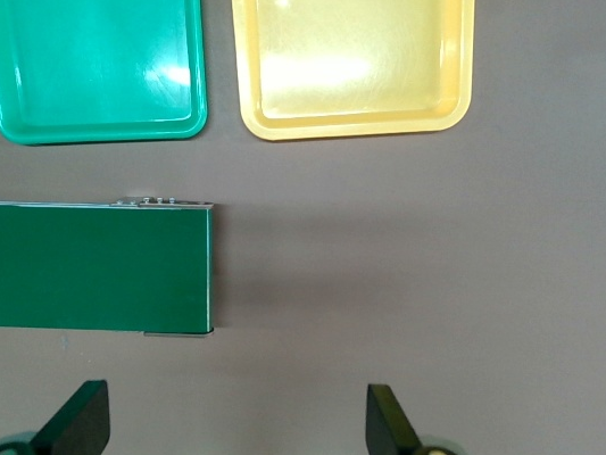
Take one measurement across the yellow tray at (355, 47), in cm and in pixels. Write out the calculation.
Real size ≈ 26.6 cm
Opposite edges: (237, 49), (472, 49)
Size in the image = 472 - 237 = 235 px
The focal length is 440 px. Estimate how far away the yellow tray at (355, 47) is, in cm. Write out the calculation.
Depth = focal length × real size / size in the image = 440 × 26.6 / 235 = 49.8 cm
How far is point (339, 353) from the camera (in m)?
0.60
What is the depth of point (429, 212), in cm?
55.6
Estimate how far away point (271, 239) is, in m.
0.57
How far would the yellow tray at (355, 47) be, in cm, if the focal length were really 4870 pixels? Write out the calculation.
Depth = focal length × real size / size in the image = 4870 × 26.6 / 235 = 551.2 cm
